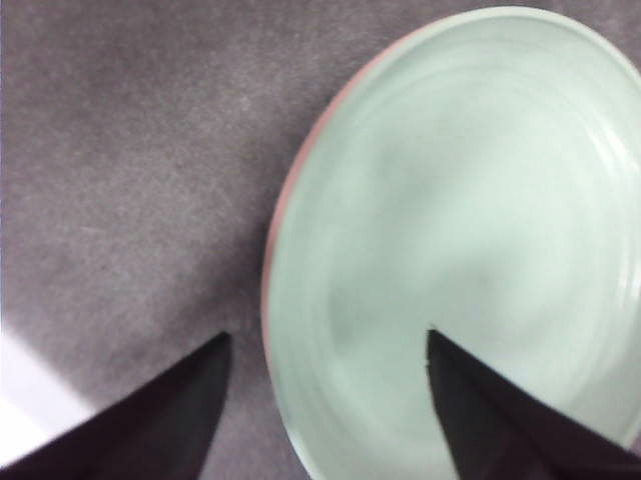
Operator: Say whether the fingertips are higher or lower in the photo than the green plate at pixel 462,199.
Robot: Lower
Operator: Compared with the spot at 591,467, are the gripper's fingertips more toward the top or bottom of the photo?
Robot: Top
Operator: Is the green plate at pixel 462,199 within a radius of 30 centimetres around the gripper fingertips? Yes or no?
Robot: Yes
